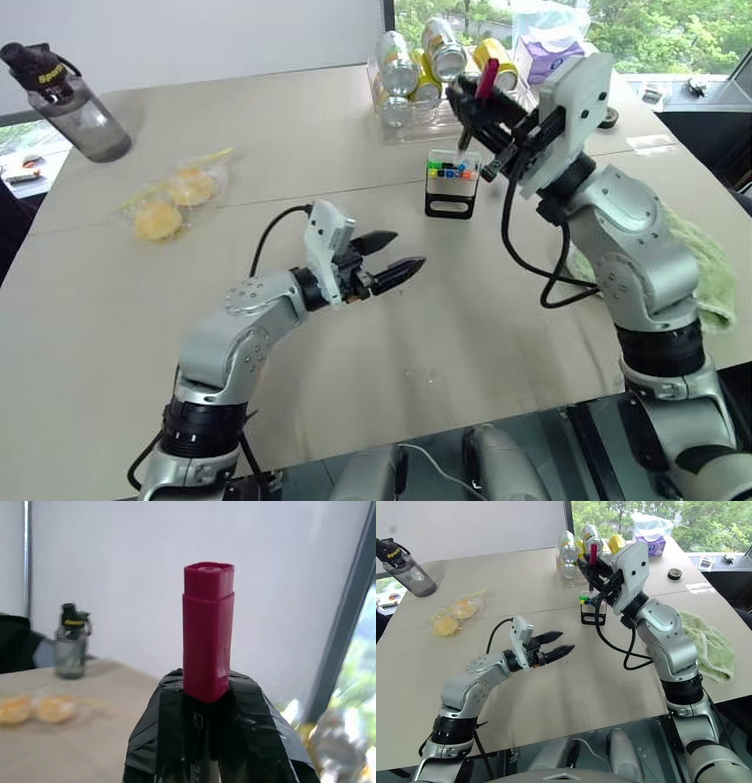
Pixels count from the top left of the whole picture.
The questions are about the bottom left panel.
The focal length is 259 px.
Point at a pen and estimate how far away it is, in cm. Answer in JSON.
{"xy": [208, 653], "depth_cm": 6.6}
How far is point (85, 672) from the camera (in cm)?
75.3
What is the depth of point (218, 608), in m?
0.063
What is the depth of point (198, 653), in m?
0.067
